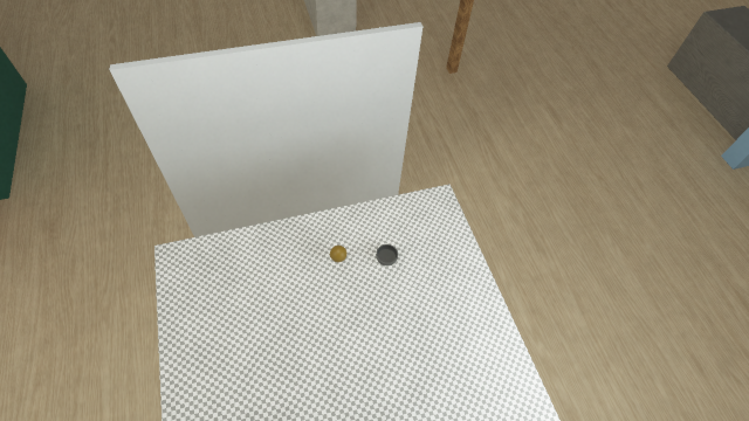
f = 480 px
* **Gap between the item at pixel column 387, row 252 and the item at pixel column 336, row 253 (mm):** 72
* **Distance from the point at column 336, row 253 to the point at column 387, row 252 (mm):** 136
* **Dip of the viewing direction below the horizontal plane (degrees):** 56
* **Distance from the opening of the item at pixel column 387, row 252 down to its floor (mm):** 16
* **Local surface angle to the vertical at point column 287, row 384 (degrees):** 90
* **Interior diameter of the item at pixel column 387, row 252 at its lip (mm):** 49
